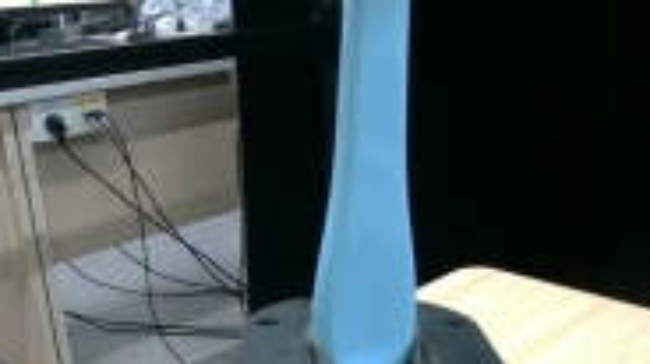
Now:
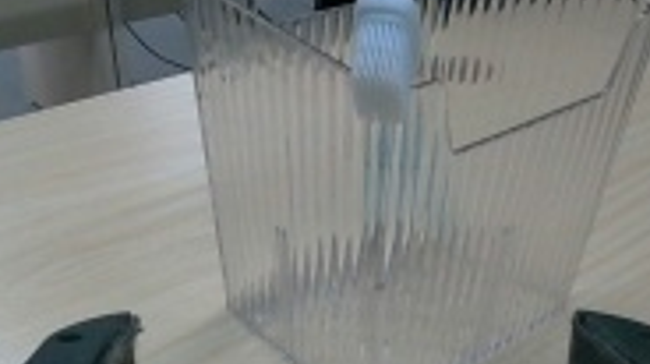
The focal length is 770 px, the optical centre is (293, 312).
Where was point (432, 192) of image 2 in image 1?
out of view
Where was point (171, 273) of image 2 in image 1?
out of view
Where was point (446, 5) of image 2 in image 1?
out of view
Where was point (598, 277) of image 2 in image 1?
out of view
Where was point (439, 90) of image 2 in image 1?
out of view
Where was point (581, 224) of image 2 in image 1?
out of view
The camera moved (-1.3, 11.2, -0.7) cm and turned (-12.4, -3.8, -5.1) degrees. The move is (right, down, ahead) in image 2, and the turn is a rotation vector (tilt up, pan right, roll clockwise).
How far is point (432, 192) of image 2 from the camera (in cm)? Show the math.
Same point in image 1: out of view, so can't triangulate
Estimated depth ≈ 18.7 cm
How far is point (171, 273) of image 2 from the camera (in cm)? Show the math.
Same point in image 1: out of view, so can't triangulate
Estimated depth ≈ 29.7 cm
